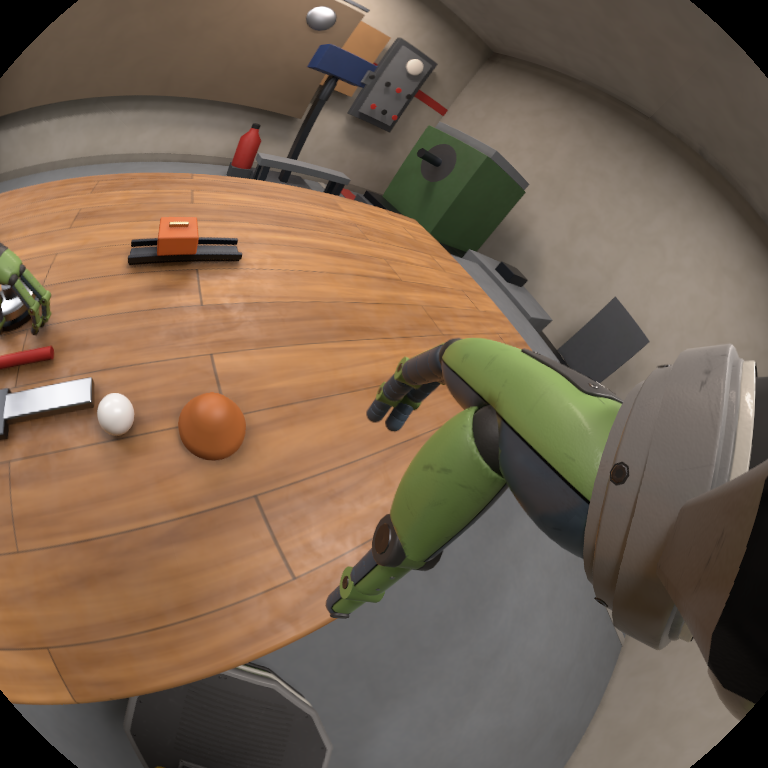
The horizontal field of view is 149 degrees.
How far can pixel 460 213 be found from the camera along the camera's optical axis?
2441 mm

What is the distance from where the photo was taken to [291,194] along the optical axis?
0.881 meters

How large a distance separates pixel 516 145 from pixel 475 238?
1.806m

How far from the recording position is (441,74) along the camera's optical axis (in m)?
2.659

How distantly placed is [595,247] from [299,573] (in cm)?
378.0

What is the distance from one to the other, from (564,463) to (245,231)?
78.5 centimetres

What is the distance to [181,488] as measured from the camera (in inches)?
10.56

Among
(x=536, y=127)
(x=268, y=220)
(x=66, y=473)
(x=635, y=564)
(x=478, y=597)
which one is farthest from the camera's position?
(x=536, y=127)

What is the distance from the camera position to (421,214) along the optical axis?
2544 millimetres

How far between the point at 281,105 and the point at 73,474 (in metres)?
4.181

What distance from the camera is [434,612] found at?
1.088 metres

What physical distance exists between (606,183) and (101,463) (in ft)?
13.857

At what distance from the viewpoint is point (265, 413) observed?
385 mm

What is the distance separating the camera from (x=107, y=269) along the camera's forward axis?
0.347 m

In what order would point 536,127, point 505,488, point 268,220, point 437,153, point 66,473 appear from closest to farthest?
point 505,488
point 66,473
point 268,220
point 437,153
point 536,127

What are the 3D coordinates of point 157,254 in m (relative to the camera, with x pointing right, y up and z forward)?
(-0.411, 0.235, 0.390)

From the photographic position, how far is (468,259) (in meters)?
2.289

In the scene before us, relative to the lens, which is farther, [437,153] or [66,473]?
[437,153]

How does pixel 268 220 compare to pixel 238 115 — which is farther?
pixel 238 115

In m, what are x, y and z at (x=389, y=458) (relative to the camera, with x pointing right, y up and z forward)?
(0.008, -0.115, 0.447)

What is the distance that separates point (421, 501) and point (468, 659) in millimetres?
1651

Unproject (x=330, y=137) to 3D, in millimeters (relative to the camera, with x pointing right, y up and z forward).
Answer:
(-767, 3533, 3159)

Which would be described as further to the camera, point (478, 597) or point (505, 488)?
point (478, 597)
